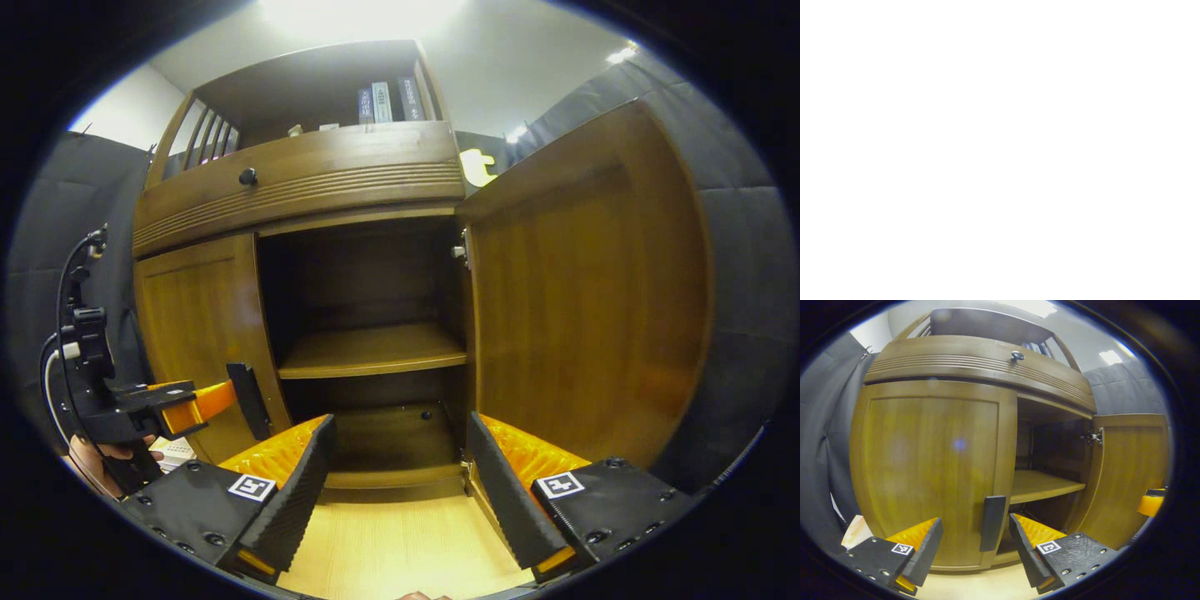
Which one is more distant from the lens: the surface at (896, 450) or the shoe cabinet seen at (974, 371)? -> The shoe cabinet seen at (974, 371)
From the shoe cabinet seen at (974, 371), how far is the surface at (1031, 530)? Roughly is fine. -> 0.20m
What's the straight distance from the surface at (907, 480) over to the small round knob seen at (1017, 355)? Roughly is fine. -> 0.22m
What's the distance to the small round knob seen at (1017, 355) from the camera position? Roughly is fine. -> 0.14m
